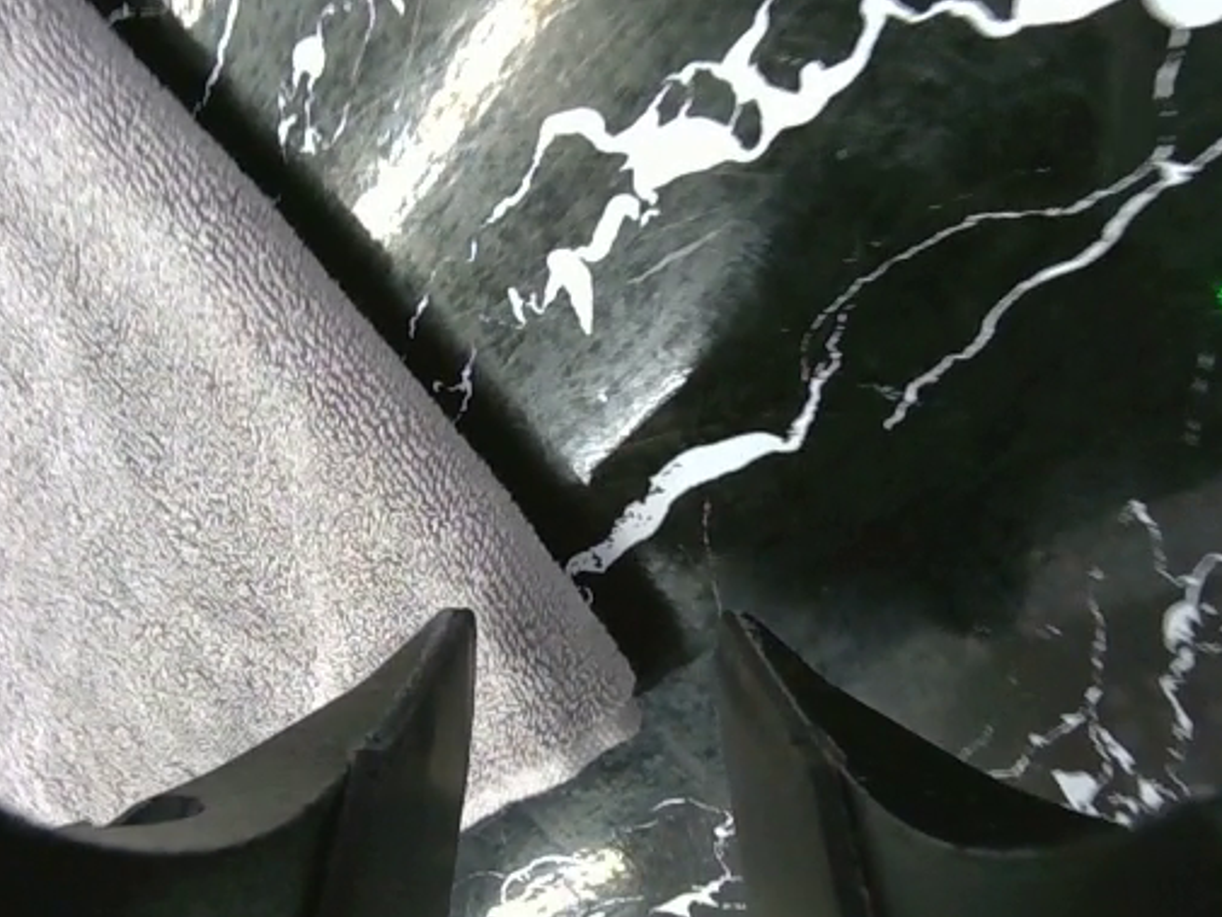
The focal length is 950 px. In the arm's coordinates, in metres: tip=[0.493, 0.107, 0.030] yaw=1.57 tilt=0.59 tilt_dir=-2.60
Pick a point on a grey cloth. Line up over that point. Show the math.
Grey cloth: at (146, 494)
Going straight down, the gripper lands at: (634, 572)
Error right in the image: about -0.102 m
Error up in the image: about 0.006 m
Image right, in the arm's axes = (cos(yaw), sin(yaw)) = (cos(1.57), sin(1.57)) = (0.001, 1.000)
Image up, in the arm's axes = (-sin(yaw), cos(yaw)) = (-1.000, 0.001)
Move = error right * image right + error up * image up = -0.102 * (0.001, 1.000) + 0.006 * (-1.000, 0.001) = (-0.006, -0.102) m
Goal = tip + move = (0.493, 0.107) + (-0.006, -0.102) = (0.487, 0.005) m
Length of the move = sqrt((-0.006)^2 + (-0.102)^2) = 0.102 m
Lined up before the move (within 0.02 m)? 0.102 >= 0.02, so no
